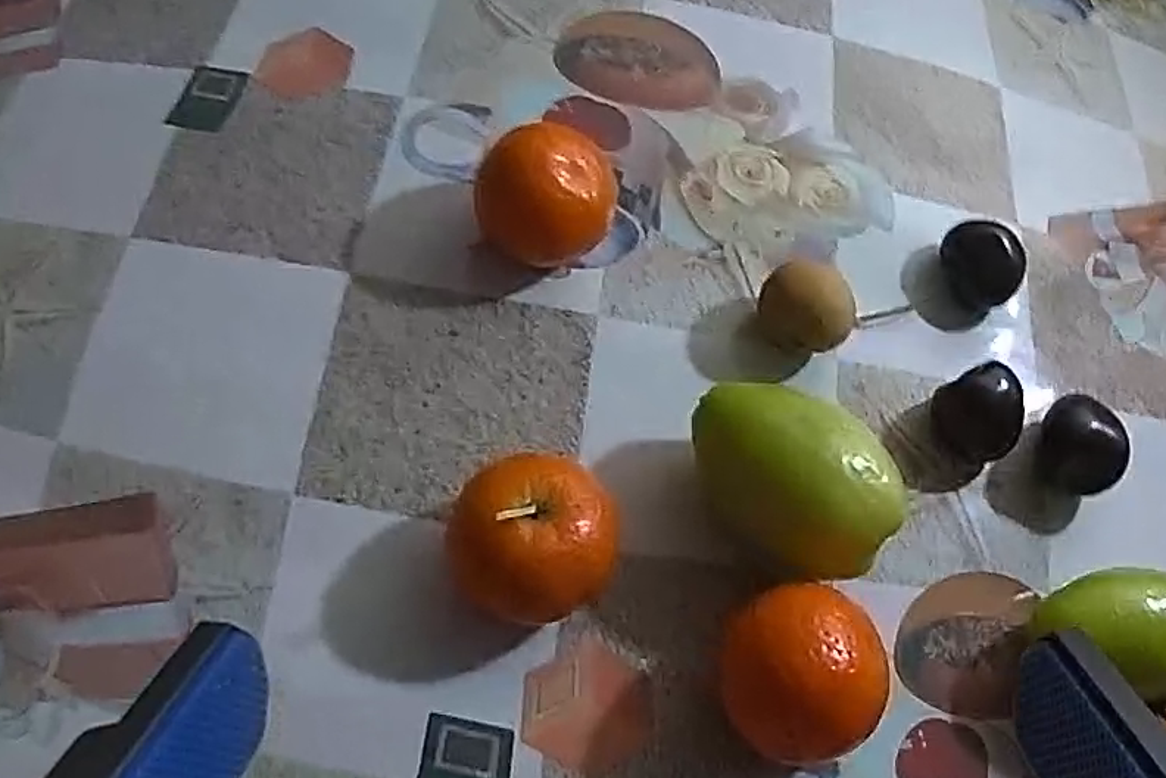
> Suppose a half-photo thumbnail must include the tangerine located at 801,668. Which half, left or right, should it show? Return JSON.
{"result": "right"}
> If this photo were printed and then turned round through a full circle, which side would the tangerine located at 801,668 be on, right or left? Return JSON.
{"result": "right"}
